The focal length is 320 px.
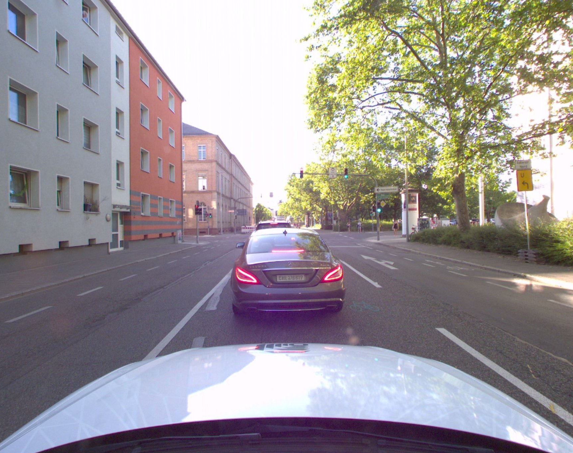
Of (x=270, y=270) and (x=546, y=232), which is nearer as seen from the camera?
(x=270, y=270)

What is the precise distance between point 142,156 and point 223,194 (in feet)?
96.9

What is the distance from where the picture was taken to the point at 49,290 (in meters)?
8.08

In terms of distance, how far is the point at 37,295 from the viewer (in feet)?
24.8

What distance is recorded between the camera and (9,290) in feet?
25.6

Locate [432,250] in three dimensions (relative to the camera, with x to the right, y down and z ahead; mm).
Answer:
(7256, 1170, 16452)

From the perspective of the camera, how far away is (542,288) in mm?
7733

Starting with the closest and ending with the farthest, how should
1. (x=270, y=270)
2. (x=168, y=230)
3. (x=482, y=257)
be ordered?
1. (x=270, y=270)
2. (x=482, y=257)
3. (x=168, y=230)

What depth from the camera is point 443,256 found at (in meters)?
14.1

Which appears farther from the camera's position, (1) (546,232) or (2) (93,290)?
(1) (546,232)

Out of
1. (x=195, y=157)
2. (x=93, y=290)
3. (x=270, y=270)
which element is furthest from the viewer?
(x=195, y=157)

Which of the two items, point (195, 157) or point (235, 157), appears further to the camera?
point (235, 157)

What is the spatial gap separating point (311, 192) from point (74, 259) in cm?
5499

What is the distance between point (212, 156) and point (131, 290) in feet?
127

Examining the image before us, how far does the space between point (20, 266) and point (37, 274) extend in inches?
43.1

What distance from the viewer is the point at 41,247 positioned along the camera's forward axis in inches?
441

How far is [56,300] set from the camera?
6840mm

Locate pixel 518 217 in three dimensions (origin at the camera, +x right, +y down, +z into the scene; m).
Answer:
(9.67, -0.39, 13.91)

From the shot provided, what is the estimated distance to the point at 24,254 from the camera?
1079 centimetres

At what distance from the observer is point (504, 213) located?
14.5 metres

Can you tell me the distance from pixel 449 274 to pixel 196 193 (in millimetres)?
39100

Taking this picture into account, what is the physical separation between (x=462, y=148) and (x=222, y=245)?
649 inches

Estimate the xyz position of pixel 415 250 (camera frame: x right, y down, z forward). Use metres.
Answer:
(6.61, 1.21, 17.04)
